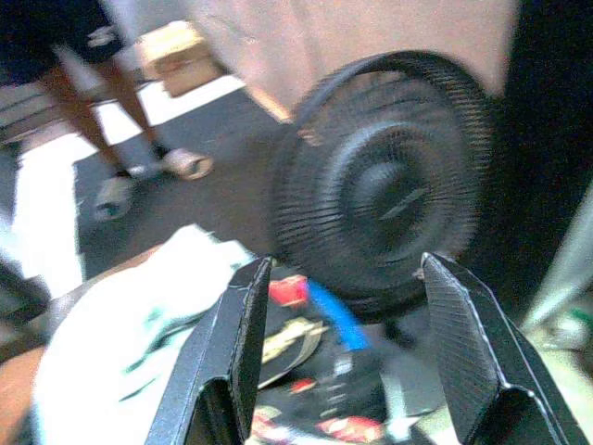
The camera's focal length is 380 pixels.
depth at point <572, 250> ... 23in
camera range to point <294, 158> ... 16in
est. distance point <485, 109> to point <327, 400> ... 16in
estimated depth of point <327, 400> ... 12in
camera-to-point <421, 176> distance ... 19in
